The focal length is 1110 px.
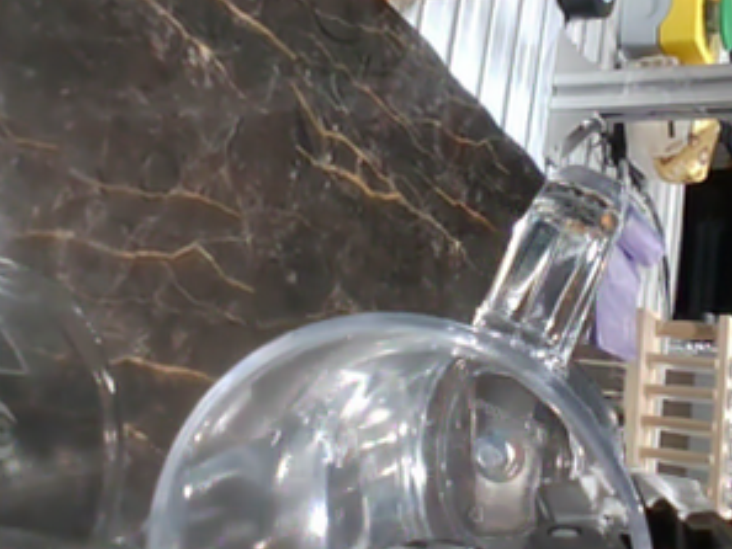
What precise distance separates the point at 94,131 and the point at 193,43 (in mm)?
65

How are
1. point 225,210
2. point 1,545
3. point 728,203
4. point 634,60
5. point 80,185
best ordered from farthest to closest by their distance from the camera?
1. point 728,203
2. point 634,60
3. point 225,210
4. point 80,185
5. point 1,545

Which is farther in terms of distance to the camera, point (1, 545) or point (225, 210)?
point (225, 210)

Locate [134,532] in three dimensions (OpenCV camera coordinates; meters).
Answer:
(-0.084, 0.094, 0.411)

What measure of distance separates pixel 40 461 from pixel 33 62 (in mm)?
128

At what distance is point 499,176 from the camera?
712mm

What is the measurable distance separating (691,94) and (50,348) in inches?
20.97

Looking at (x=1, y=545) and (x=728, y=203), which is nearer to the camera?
(x=1, y=545)

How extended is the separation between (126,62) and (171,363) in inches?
4.43

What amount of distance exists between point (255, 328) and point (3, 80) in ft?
0.537

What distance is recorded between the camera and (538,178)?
2.532ft

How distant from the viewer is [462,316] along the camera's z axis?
2.195 ft

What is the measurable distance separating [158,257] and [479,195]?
0.308 metres

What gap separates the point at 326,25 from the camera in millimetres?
516

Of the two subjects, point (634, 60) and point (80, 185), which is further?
point (634, 60)

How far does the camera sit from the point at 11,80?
1.153ft

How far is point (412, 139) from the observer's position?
600 mm

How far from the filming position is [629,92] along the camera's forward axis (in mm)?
786

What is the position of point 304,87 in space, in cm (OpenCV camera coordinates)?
(-2.8, -8.4, 50.1)

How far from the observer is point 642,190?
103.4 cm

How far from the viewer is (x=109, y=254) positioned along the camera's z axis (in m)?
0.394

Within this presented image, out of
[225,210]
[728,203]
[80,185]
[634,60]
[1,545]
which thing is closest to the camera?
[1,545]

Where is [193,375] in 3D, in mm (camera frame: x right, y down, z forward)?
(-67, 39, 438)
